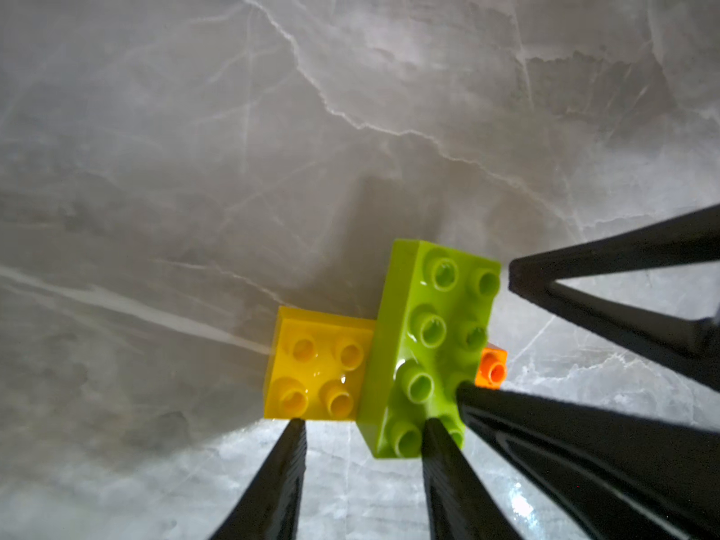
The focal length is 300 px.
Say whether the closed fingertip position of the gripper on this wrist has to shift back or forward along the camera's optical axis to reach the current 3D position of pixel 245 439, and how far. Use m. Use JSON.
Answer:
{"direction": "forward", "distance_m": 0.022}

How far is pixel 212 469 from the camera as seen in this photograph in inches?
4.51

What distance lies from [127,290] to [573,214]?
0.202 m

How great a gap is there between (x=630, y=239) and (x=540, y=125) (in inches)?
3.05

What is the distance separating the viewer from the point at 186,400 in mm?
109

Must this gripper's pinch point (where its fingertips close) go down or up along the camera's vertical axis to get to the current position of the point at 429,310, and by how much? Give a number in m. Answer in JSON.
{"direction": "up", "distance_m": 0.038}

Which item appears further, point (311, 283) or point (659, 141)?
point (659, 141)

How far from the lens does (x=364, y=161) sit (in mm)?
120

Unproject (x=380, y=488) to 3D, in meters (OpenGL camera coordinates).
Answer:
(0.010, -0.094, -0.140)

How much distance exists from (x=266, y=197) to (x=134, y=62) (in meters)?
0.053

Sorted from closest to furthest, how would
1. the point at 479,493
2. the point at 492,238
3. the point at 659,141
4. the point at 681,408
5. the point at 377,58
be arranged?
the point at 479,493 → the point at 377,58 → the point at 492,238 → the point at 659,141 → the point at 681,408

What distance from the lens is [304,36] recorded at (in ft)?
0.356

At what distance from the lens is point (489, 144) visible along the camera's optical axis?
0.454ft

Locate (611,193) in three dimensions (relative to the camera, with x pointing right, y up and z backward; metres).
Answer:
(0.141, 0.040, -0.168)

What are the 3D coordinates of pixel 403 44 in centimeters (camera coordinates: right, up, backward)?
(1.8, 8.5, -12.0)

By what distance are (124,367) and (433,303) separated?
0.103 metres

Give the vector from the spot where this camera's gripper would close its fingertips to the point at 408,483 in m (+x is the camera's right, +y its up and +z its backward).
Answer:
(0.022, -0.045, -0.048)

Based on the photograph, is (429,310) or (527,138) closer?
(429,310)

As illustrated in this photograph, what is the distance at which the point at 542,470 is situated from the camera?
0.079 m

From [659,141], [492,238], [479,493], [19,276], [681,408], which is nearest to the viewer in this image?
[479,493]

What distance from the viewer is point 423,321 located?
88 mm

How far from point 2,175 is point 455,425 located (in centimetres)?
15.2

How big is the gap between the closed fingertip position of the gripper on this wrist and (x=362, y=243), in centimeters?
6.6

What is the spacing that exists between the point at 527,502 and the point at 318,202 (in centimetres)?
19.3

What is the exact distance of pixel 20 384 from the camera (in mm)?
93

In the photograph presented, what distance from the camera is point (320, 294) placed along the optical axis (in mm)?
121

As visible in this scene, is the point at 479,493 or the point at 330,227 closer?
the point at 479,493
